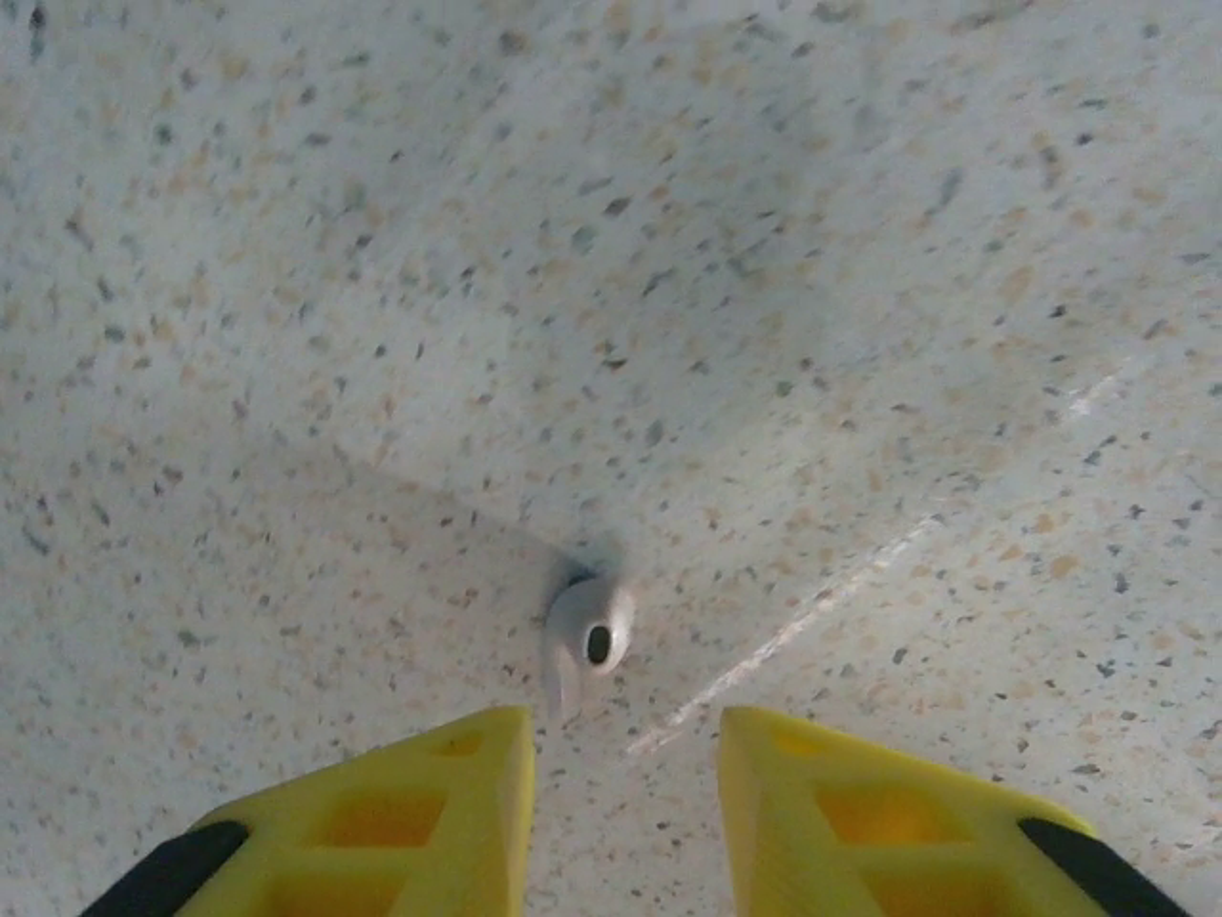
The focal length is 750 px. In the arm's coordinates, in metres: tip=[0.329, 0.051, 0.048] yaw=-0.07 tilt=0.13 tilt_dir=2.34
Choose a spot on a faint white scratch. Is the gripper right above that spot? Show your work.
Faint white scratch: at (841, 591)
Where the gripper would land: (641, 611)
Error right in the picture: about 0.033 m
Error up in the picture: about 0.000 m
Picture right, in the arm's axes = (cos(yaw), sin(yaw)) = (cos(-0.07), sin(-0.07)) = (0.998, -0.070)
Picture up, in the arm's axes = (-sin(yaw), cos(yaw)) = (0.070, 0.998)
Move = error right * picture right + error up * picture up = 0.033 * (0.998, -0.070) + 0.000 * (0.070, 0.998) = (0.033, -0.002) m
Target = tip + move = (0.329, 0.051) + (0.033, -0.002) = (0.362, 0.049) m
Length of the move = sqrt(0.033^2 + (-0.002)^2) = 0.033 m
Lined up (within 0.02 m)? 0.033 >= 0.02, so no
